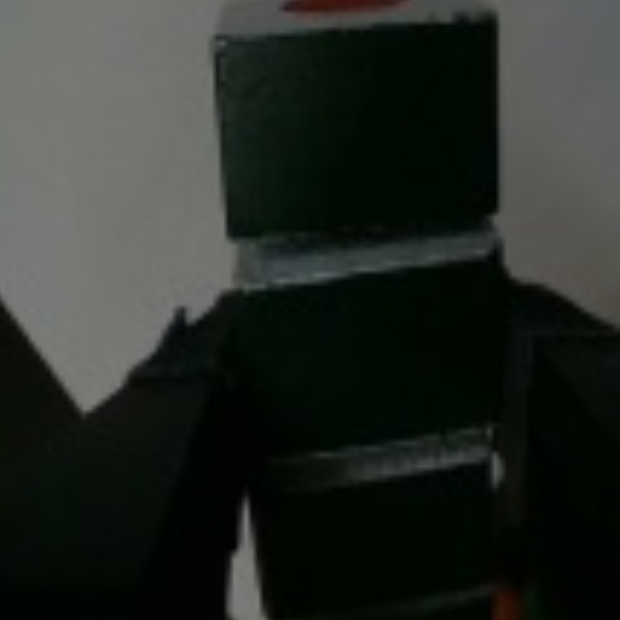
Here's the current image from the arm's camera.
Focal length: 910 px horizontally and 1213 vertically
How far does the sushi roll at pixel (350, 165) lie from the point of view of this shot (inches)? 4.6 inches
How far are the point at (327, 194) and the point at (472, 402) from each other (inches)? 1.2 inches
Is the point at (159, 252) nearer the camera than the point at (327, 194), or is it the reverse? the point at (327, 194)
